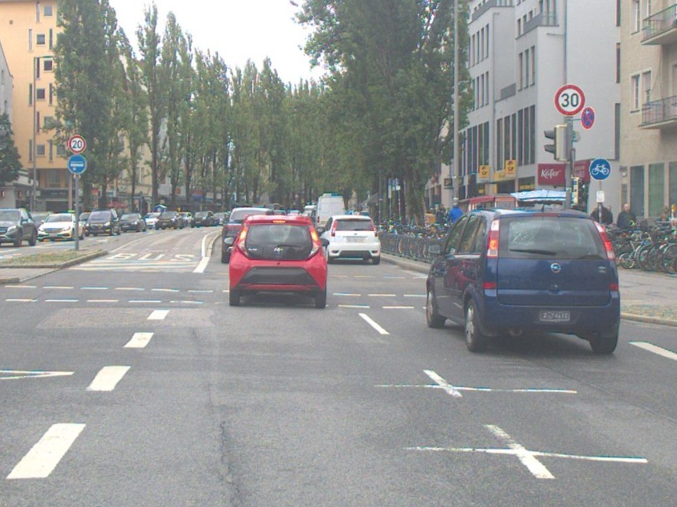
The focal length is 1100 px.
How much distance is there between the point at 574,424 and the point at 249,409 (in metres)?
2.46

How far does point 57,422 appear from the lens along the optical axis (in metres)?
7.90

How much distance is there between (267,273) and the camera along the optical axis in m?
17.5

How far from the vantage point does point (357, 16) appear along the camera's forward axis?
6137 cm

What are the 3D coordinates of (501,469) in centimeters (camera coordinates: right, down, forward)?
(98, 124, 676)

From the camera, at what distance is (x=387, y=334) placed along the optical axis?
1411cm

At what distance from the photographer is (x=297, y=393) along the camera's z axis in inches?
370

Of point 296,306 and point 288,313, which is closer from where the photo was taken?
point 288,313

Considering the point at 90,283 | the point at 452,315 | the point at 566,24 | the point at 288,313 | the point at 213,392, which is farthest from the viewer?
the point at 566,24

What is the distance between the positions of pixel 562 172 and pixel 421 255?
37.7 metres

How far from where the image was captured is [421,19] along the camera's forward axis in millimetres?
61285

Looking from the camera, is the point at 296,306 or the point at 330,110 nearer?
the point at 296,306

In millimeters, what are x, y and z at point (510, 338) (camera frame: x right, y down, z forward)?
(1898, 898, 12428)

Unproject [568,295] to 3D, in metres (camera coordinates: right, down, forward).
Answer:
(2.43, 0.42, 11.88)

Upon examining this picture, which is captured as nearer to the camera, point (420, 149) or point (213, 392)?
point (213, 392)

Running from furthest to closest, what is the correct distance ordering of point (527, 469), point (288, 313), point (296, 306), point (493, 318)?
point (296, 306)
point (288, 313)
point (493, 318)
point (527, 469)

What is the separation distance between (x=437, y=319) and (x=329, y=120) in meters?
51.8

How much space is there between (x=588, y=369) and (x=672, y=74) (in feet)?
150

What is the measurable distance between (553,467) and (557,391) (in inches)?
113

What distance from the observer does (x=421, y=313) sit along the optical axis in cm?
1725

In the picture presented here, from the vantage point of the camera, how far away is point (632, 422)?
27.3 ft

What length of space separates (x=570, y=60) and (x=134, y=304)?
185 ft

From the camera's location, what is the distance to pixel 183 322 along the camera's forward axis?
48.9ft
